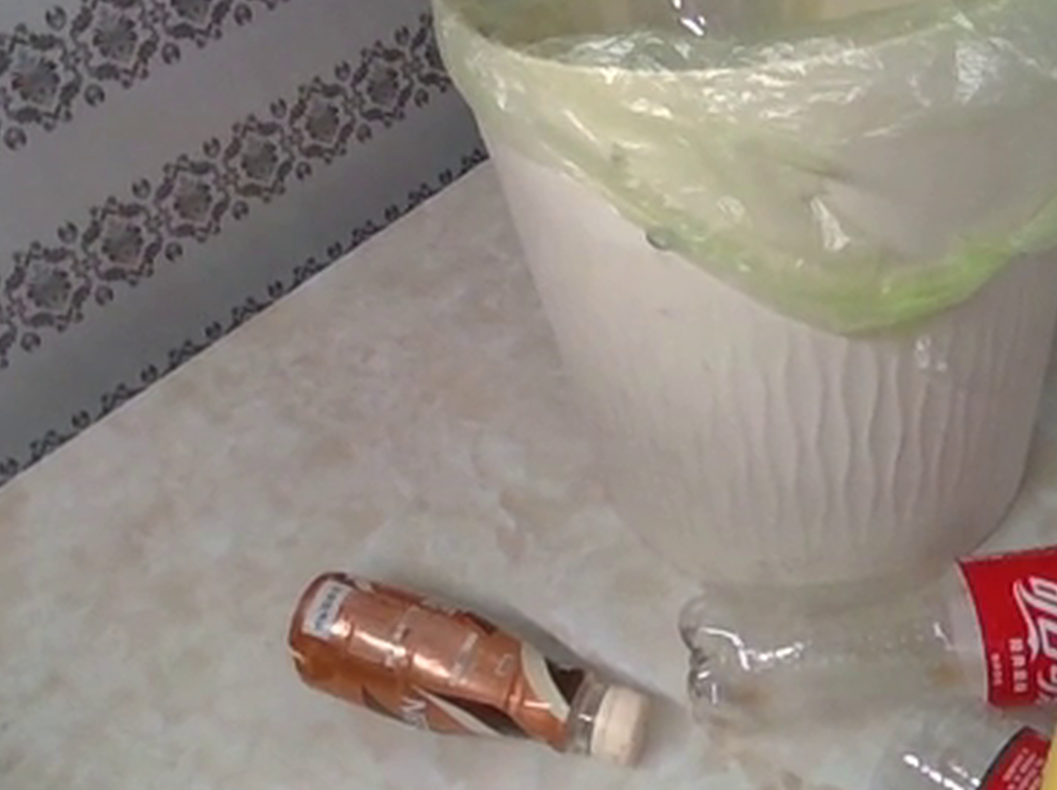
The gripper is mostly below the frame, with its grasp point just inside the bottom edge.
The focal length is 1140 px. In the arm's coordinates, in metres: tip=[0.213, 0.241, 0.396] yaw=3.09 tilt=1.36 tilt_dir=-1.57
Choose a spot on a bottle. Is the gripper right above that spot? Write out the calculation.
Bottle: at (409, 658)
Spot straight below the gripper: below the image
Gap right in the image ≈ -0.110 m
Gap up in the image ≈ 0.255 m
Image right, in the arm's axes = (cos(yaw), sin(yaw)) = (cos(3.09), sin(3.09)) = (-0.999, 0.052)
Image up, in the arm's axes = (-sin(yaw), cos(yaw)) = (-0.052, -0.999)
Move = gap right × image right + gap up × image up = -0.110 × (-0.999, 0.052) + 0.255 × (-0.052, -0.999) = (0.097, -0.260) m
Target = tip + move = (0.213, 0.241) + (0.097, -0.260) = (0.310, -0.019) m
Distance to move = √(0.097² + (-0.260)²) = 0.278 m
Lined up (within 0.02 m)? 0.278 ≥ 0.02, so no
